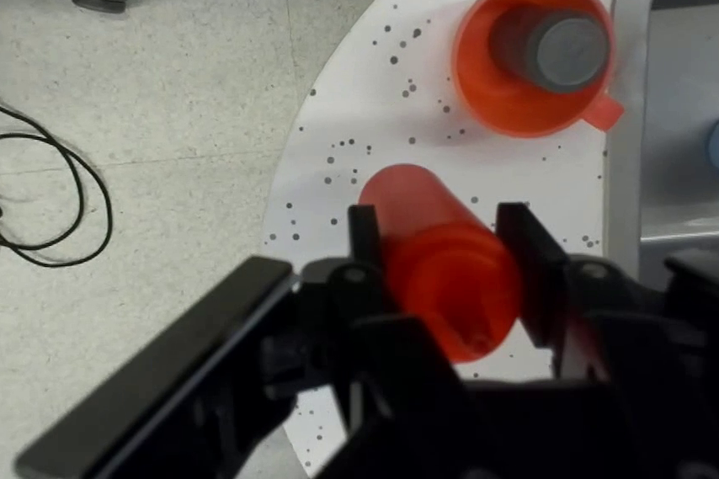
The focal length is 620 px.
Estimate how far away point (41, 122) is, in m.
0.846
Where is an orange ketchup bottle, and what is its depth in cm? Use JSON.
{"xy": [453, 278], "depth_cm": 13.6}
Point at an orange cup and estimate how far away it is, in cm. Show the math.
Position in the image: (506, 101)
Edges: (450, 56), (611, 56)
Apparent size = 611 - 450 = 161 px
Physical size ≈ 5.3 cm
Distance = focal length * physical size / apparent size = 620 * 5.3 / 161 = 20.4 cm
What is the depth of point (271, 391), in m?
0.118
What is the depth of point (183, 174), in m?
0.862
